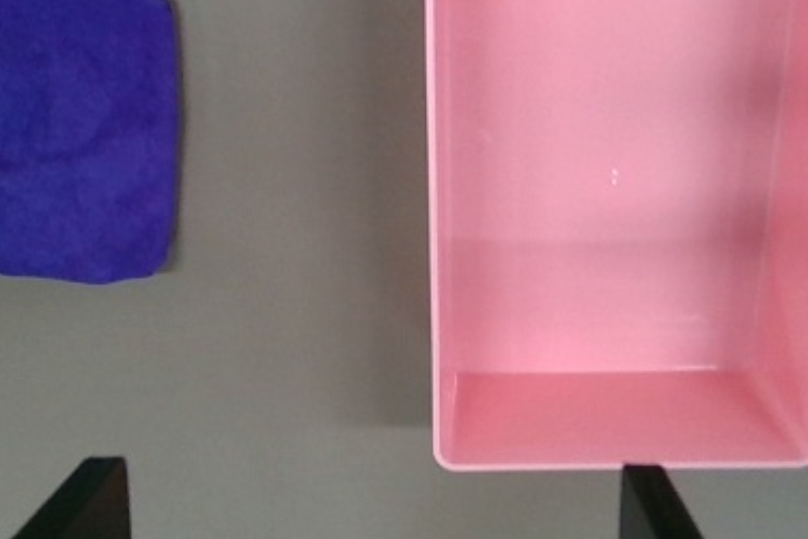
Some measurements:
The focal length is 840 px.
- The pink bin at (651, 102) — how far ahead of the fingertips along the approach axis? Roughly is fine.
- About 15 inches
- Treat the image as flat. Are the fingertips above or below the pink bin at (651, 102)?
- Below
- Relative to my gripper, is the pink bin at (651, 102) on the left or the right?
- Right
